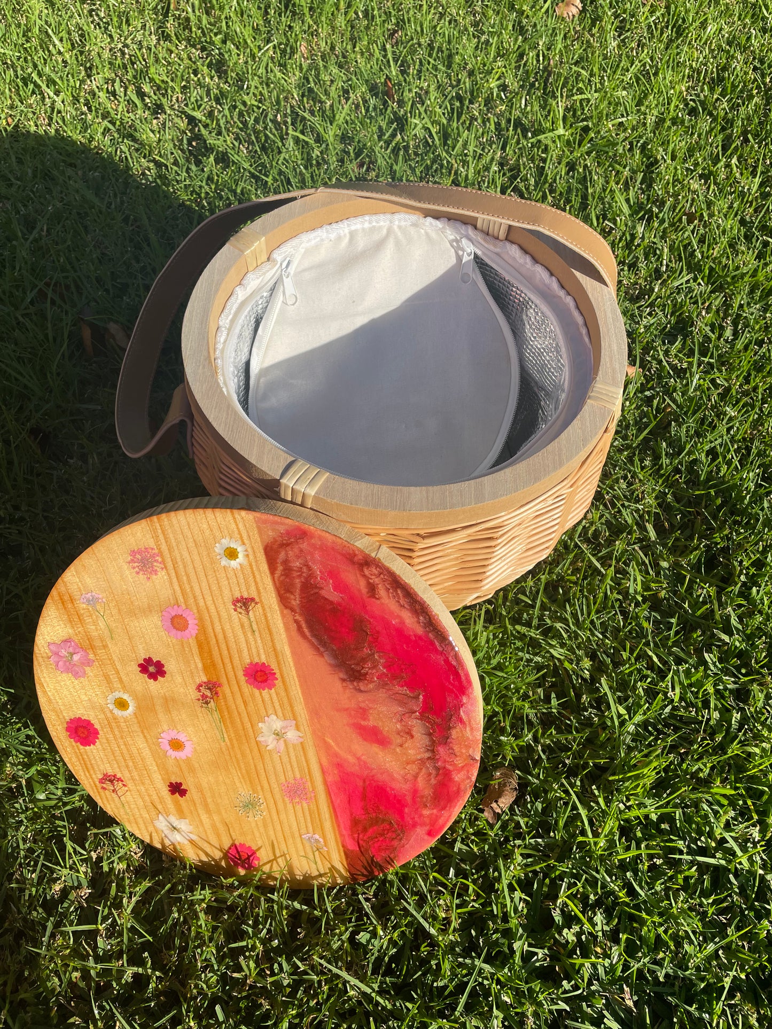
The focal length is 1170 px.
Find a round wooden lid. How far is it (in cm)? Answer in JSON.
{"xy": [260, 691], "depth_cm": 77.6}
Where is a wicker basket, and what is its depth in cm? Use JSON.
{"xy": [392, 517], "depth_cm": 76.1}
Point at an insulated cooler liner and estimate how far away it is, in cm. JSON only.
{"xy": [404, 350], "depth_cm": 110.8}
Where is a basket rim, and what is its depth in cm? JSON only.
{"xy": [365, 492], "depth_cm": 76.2}
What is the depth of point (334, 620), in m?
0.746
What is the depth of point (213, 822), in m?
0.826
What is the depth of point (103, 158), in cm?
129.7
